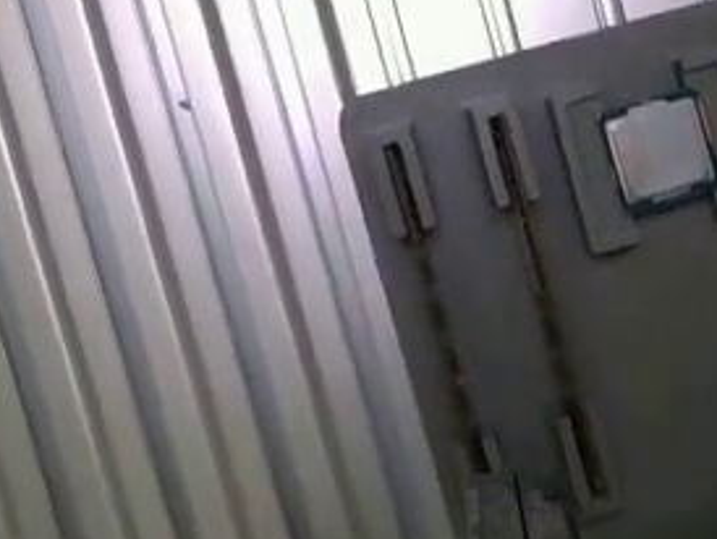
1. please estimate depth for the spot at x=215, y=35
Roughly 36.7 cm.
2. How far apart are the small square chip @ x=655, y=150 and the grey parts fixture @ x=702, y=330 in real space, point to point?
Roughly 6.8 cm.
3. How far away does the small square chip @ x=655, y=150 sit from the point where this was shot?
Roughly 34.5 cm.
4. Depth to the grey parts fixture @ x=702, y=330, please.
Roughly 36.3 cm.
5. depth of the spot at x=35, y=506
Roughly 39.0 cm.
6. From the camera's point of view, is the spot at x=346, y=14 more than 20 cm away?
Yes.
7. How far away from the viewer does the spot at x=697, y=14 sit?
Roughly 35.0 cm.
8. How much distance separates the camera from the spot at x=362, y=176?
Roughly 36.3 cm.
